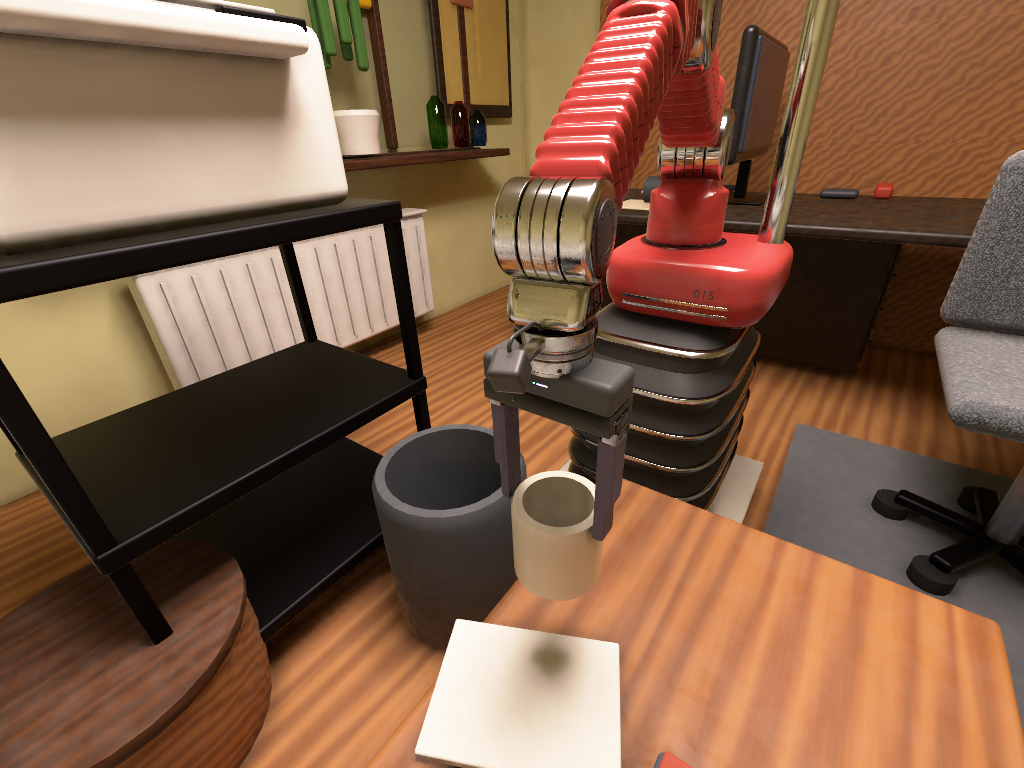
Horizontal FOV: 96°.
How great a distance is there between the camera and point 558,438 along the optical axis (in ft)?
5.90

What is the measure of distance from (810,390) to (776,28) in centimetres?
168.6

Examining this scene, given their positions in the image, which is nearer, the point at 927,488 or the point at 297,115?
the point at 297,115

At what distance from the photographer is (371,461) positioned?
145.4cm

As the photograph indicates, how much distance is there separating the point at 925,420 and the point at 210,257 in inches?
94.15

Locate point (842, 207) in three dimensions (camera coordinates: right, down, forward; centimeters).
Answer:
(125.8, -67.2, 174.6)

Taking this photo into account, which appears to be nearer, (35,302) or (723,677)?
(723,677)

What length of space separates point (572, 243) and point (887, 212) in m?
1.91

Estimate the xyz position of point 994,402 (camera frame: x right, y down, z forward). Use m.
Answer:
(0.957, 0.037, 0.910)

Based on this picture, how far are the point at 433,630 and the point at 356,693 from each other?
7.96 inches

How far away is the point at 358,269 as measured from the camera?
221.6 centimetres

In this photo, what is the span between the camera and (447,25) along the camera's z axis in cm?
248.9

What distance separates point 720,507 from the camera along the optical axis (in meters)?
1.23

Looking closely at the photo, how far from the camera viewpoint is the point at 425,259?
100.53 inches

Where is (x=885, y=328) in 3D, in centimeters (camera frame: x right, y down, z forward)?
(191.8, -28.5, 235.4)

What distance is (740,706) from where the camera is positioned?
1.749 feet

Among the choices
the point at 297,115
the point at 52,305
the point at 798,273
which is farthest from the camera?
the point at 798,273

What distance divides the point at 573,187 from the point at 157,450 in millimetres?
1016

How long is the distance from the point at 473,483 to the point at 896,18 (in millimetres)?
2556

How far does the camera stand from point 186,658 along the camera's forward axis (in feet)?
2.53

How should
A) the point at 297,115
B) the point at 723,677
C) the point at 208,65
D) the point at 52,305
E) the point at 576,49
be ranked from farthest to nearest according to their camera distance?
1. the point at 576,49
2. the point at 52,305
3. the point at 297,115
4. the point at 208,65
5. the point at 723,677

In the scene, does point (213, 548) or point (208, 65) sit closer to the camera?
point (208, 65)

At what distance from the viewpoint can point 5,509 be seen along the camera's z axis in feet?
5.12
